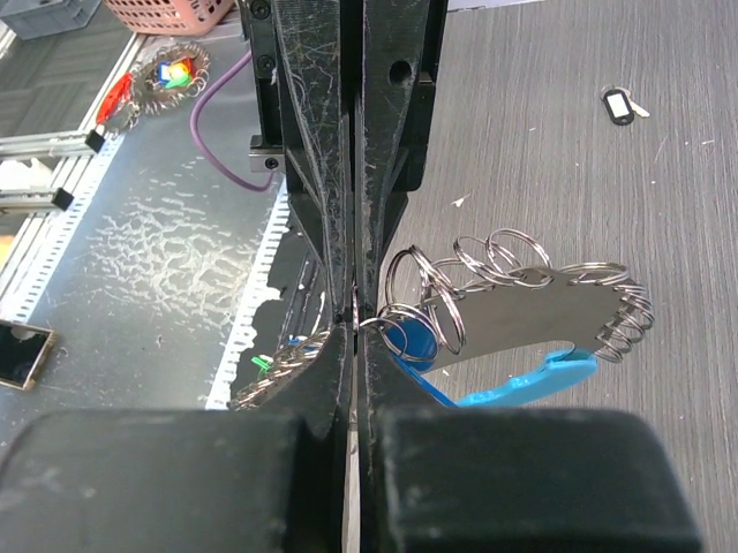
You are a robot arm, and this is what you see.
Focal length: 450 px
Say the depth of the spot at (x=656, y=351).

14.9 inches

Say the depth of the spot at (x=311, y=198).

7.3 inches

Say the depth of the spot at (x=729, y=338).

14.4 inches

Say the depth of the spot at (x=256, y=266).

21.4 inches

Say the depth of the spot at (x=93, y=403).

20.8 inches

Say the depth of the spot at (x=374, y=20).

5.5 inches

